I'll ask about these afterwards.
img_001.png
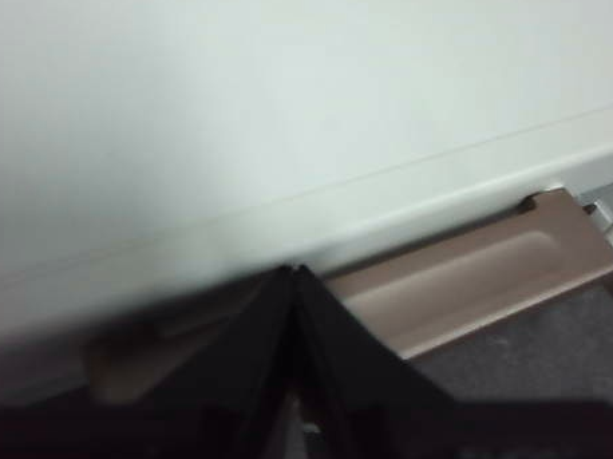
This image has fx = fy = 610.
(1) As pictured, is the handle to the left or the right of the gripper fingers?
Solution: Right.
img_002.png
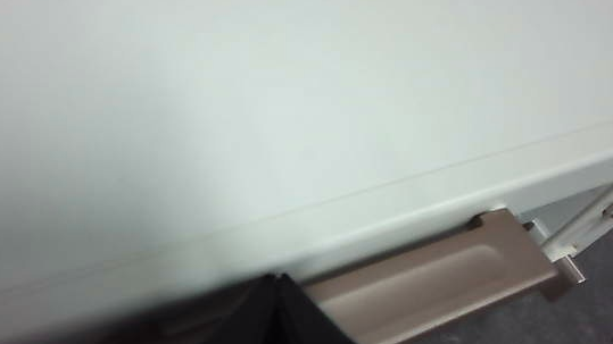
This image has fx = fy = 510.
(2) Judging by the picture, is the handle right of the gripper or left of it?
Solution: Right.
